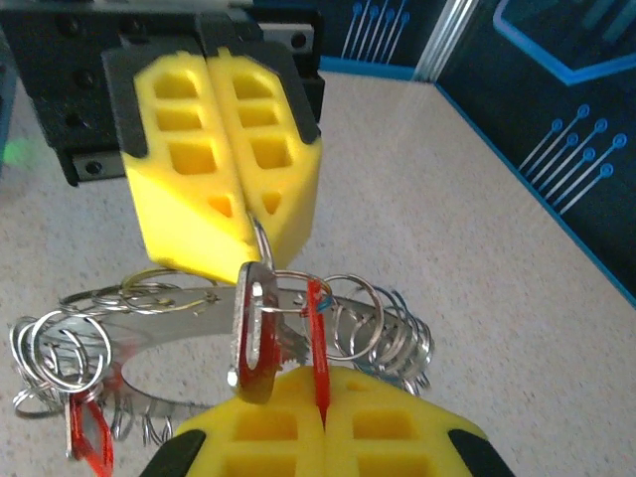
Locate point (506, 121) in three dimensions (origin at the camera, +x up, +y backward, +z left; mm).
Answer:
(224, -716, -346)

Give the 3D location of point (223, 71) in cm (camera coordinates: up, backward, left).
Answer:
(4.8, -10.9, 2.7)

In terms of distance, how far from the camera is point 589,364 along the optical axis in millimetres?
425

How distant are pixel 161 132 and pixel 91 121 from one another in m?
0.056

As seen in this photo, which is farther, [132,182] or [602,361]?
[602,361]

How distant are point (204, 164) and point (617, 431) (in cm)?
47.1

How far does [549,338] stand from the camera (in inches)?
17.04

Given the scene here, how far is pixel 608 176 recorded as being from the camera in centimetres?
57.1

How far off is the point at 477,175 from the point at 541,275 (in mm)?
197

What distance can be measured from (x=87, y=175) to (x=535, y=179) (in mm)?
706

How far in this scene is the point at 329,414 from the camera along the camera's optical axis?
67 mm

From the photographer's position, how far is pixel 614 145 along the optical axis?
0.561m

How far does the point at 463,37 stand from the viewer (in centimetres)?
79.0

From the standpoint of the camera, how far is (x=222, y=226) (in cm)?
8.8

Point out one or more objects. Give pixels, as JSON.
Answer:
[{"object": "keyring", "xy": [189, 330]}, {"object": "key", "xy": [318, 343]}]

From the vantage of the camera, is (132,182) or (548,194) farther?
(548,194)

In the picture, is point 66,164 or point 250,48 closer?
point 250,48

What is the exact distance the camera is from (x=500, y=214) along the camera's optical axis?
1.864 feet
